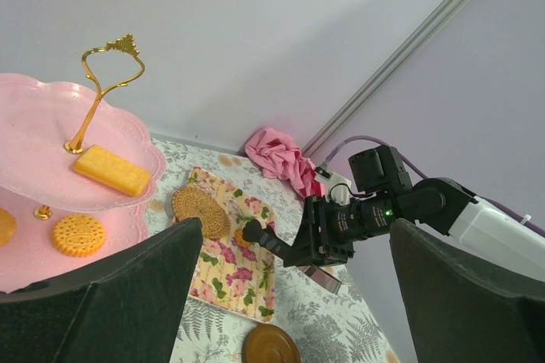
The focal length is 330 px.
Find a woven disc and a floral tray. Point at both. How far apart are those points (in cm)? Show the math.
Woven disc: at (194, 203), depth: about 61.6 cm
Floral tray: at (232, 284), depth: about 57.1 cm
Offset in the image plane: about 15.9 cm
Depth offset = 61.6 - 57.1 = 4.5 cm
Distance = sqrt(offset in the image plane^2 + depth offset^2) = sqrt(15.9^2 + 4.5^2) = 16.5 cm
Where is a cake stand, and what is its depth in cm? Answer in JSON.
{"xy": [30, 139], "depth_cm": 26.7}
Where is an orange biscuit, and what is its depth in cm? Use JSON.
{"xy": [77, 233], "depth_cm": 33.5}
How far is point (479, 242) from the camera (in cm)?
38.9
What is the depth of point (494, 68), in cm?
74.3
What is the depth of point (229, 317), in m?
0.53
